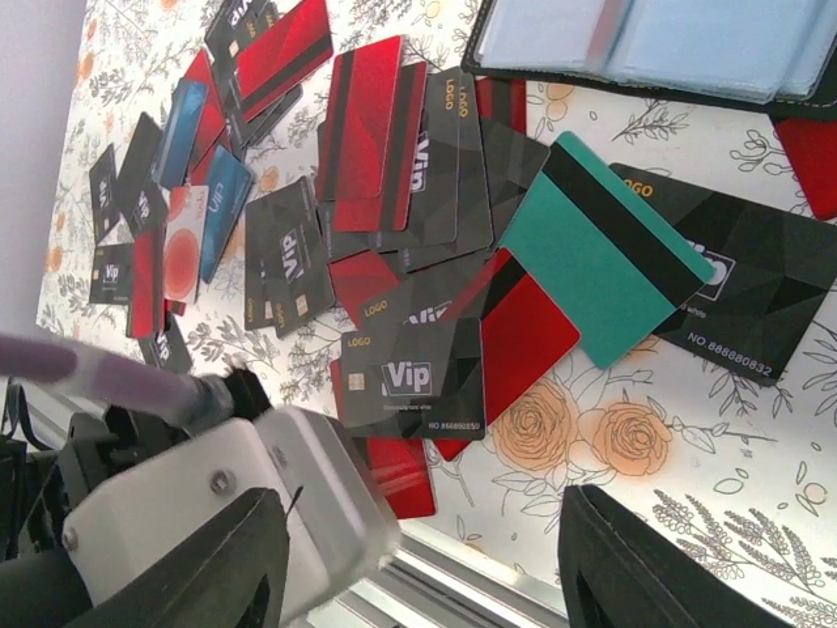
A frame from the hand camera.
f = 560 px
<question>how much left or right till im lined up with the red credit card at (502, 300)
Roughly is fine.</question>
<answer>3 cm to the right</answer>
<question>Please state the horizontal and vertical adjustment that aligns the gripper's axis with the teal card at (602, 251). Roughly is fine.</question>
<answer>7 cm to the right, then 0 cm up</answer>
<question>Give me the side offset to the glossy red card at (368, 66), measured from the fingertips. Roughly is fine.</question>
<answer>4 cm to the left</answer>
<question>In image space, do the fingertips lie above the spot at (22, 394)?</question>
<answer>no</answer>
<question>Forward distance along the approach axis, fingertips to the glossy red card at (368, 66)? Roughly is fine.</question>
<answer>about 26 cm</answer>
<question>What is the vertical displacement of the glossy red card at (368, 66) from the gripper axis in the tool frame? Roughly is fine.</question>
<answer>7 cm up</answer>
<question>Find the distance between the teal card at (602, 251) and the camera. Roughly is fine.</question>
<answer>about 22 cm</answer>
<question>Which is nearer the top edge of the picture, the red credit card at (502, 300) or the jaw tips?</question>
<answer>the red credit card at (502, 300)</answer>
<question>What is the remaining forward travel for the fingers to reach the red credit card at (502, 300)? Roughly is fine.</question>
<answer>about 15 cm</answer>
